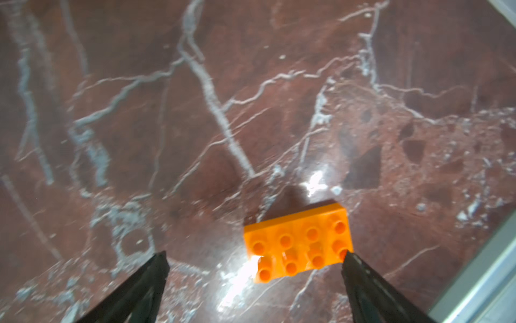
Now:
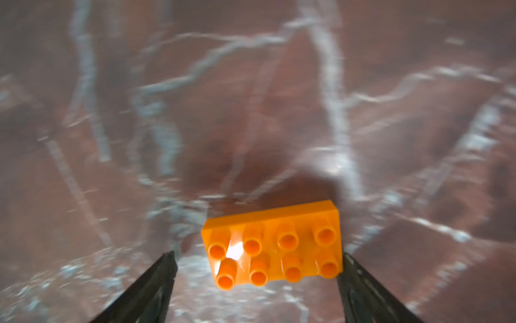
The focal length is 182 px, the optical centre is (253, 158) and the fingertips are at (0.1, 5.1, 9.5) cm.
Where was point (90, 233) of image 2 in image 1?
[41, 251]
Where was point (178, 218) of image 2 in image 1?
[117, 221]
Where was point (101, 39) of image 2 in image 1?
[41, 93]
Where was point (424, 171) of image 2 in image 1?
[292, 146]
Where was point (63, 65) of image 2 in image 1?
[12, 115]
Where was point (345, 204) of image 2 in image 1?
[245, 182]
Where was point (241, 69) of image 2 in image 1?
[146, 97]
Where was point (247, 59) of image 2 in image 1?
[148, 89]
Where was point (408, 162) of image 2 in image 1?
[279, 141]
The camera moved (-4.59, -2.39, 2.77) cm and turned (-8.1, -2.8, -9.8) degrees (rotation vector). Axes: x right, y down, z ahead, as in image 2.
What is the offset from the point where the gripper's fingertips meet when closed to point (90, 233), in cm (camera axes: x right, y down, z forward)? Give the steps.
Same point in image 1: (41, 251)
Lens distortion: small
Corrected for the turn = (41, 251) rotated by (8.1, 2.8, 9.8) degrees = (60, 185)
Shift in y = 185 - 233 = -48 px
Pixels from centre = 185 - 158 = 27 px
Depth = (focal length × move down - pixels from centre × move ahead) / shift = (182 × (-2.39) - 27 × 2.77) / (-48) = (-434.98 - 74.79) / (-48) = -509.77 / (-48) = 10.6 cm
Right of the camera ≈ -9.6 cm
Down from the camera ≈ 4.1 cm
From the fingertips = (right, down, depth) - fingertips = (-9.6, 4.1, 10.6) - (0.1, 5.1, 9.5) = (-9.7, -1.0, 1.1) cm
Would closing now pinch that exact spot? no
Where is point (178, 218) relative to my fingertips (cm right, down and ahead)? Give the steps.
Same point in image 1: (117, 221)
Lens distortion: small
Corrected for the turn = (117, 221) rotated by (8.1, 2.8, 9.8) degrees = (128, 170)
Shift in x = 128 - 178 = -50 px
Pixels from centre = 128 - 253 = -125 px
Depth = (focal length × move right - pixels from centre × move ahead) / shift = (182 × (-4.59) - (-125) × 2.77) / (-50) = (-835.38 - (-346.25)) / (-50) = -489.13 / (-50) = 9.8 cm
Right of the camera ≈ -4.1 cm
Down from the camera ≈ 3.0 cm
From the fingertips = (right, down, depth) - fingertips = (-4.1, 3.0, 9.8) - (0.1, 5.1, 9.5) = (-4.2, -2.1, 0.3) cm
Would closing now pinch that exact spot? maybe
